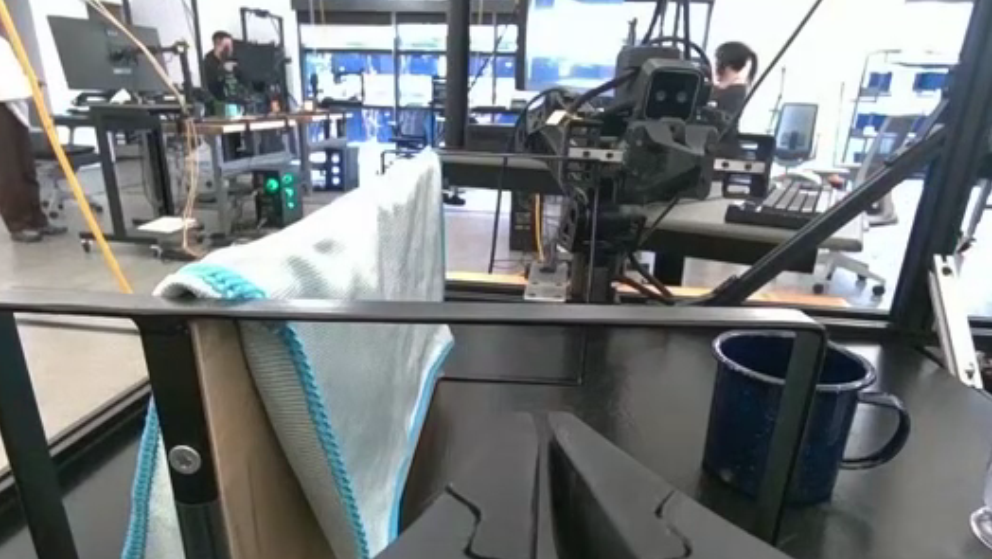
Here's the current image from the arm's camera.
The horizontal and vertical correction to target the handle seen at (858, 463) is 0.253 m right and 0.176 m down.
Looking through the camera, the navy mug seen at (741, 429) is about 0.406 m away.
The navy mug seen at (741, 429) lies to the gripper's right.
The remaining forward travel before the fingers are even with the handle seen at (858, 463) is 0.281 m.
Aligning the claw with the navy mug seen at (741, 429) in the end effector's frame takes 0.157 m right and 0.140 m down.
